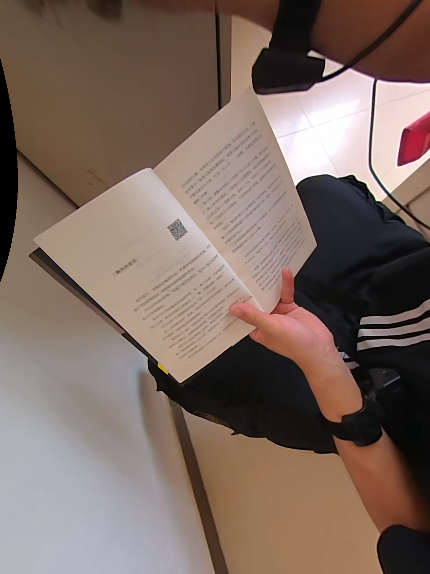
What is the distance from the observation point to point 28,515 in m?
0.522

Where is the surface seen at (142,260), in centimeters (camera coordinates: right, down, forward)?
(-6.7, -2.4, 21.4)

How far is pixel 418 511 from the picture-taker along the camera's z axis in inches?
9.32

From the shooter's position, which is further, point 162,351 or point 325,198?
point 325,198

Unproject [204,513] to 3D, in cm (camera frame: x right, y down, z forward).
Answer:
(-2.8, 58.3, 60.0)

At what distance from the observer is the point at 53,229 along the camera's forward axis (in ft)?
0.600

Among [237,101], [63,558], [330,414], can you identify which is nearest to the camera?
[237,101]

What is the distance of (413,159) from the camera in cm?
63.3

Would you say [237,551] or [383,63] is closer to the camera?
[383,63]

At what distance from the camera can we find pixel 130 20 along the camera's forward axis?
25.7cm

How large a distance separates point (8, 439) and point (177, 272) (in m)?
0.697

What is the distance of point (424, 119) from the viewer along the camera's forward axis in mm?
510

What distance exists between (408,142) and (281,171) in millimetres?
563

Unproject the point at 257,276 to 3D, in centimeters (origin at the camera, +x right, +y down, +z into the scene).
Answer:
(5.1, -1.2, 27.9)

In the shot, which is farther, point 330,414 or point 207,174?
point 330,414

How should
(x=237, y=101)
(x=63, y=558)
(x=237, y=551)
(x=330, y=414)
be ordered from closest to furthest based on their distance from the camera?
1. (x=237, y=101)
2. (x=330, y=414)
3. (x=63, y=558)
4. (x=237, y=551)

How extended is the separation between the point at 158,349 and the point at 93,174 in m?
0.358

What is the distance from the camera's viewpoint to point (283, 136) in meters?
0.949

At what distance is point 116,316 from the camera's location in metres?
0.228

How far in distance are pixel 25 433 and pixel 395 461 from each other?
2.541 feet

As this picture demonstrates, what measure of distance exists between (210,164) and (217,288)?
0.128 meters

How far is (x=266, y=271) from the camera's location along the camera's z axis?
282mm

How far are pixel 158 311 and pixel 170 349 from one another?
0.051m
